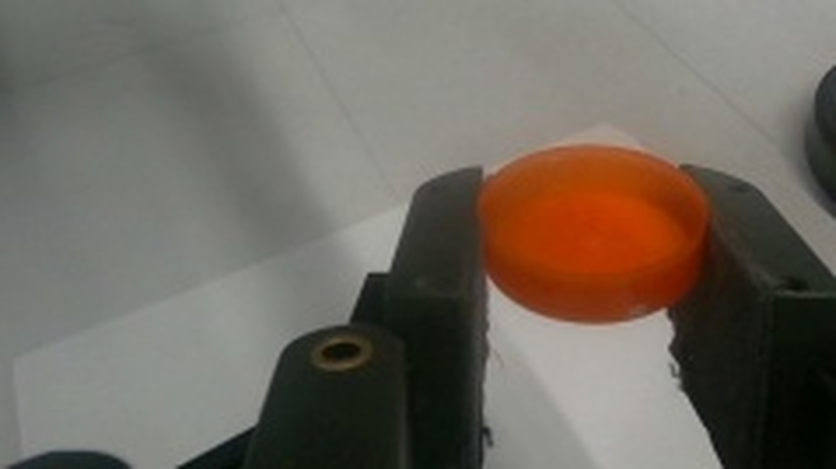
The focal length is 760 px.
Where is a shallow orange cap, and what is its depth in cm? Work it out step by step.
Pixel: (603, 267)
Edges: (484, 234), (704, 234)
Apparent span = 704 - 484 = 220 px
Real span: about 2.2 cm
Distance = focal length * real span / apparent span = 760 * 2.2 / 220 = 7.6 cm
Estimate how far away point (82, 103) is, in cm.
20.7
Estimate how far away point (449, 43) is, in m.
0.223
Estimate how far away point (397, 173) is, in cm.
18.8
